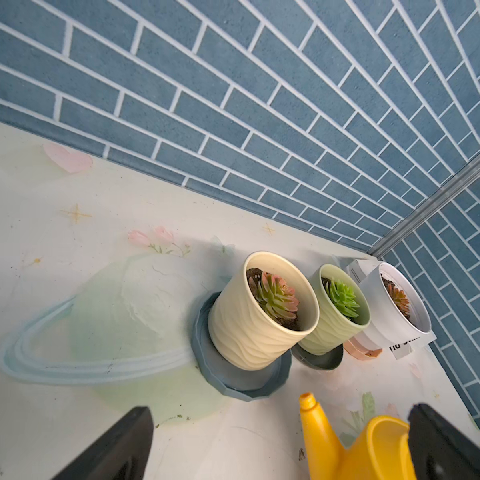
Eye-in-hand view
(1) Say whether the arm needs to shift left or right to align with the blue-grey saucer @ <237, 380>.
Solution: left
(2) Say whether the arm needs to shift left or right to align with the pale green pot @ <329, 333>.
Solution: right
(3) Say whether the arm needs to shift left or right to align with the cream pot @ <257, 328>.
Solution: left
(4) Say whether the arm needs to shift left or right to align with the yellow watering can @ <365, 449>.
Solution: right
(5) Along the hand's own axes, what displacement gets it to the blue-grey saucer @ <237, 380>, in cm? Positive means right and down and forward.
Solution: (-4.8, 16.7, 15.1)
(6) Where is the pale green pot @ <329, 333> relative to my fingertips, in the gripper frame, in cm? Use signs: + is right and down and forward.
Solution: (6.8, 16.6, 22.3)
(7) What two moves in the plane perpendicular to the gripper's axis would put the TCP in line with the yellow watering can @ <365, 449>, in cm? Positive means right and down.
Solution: (7.3, 14.9)
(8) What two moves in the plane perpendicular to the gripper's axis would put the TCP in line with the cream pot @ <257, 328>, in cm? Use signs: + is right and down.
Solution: (-2.2, 9.2)
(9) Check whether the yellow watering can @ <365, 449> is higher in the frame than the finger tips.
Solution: no
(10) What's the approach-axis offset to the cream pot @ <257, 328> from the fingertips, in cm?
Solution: 14.6
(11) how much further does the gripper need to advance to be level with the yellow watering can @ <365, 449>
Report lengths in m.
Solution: 0.072
